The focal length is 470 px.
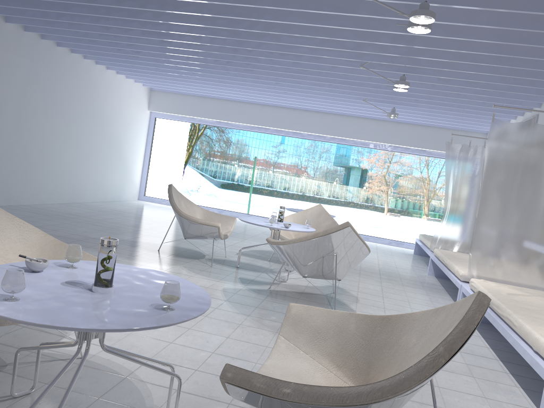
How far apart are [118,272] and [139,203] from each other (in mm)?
8373

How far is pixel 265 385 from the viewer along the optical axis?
50.6 inches

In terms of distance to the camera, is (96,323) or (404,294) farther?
(404,294)

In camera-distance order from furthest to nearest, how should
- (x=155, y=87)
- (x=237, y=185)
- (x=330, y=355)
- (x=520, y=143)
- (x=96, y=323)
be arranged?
(x=237, y=185)
(x=155, y=87)
(x=520, y=143)
(x=330, y=355)
(x=96, y=323)

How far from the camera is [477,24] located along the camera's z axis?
3731 millimetres

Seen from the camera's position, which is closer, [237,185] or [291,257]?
[291,257]

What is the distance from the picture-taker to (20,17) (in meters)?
6.15

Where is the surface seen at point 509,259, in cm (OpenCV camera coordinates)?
(216, 51, 430)

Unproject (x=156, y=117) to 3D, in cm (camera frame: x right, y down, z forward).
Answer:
(-258, -194, 1050)

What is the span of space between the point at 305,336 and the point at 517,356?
226 centimetres

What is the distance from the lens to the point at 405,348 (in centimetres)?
176

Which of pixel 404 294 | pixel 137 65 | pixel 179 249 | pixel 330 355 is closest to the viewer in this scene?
pixel 330 355

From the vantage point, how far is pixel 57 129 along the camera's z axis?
755 centimetres

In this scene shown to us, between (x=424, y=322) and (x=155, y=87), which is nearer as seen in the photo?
(x=424, y=322)

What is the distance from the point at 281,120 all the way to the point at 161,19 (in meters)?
4.95

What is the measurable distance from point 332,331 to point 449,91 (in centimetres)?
498

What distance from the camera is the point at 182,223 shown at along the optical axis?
4847 millimetres

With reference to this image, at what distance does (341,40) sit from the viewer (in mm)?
4981

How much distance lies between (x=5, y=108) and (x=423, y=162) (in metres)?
8.46

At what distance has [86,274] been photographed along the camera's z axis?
1.83m

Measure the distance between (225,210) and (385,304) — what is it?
6.24 meters

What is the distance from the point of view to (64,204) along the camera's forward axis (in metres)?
7.89

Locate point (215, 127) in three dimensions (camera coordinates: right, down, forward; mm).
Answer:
(-1431, -1928, 11916)
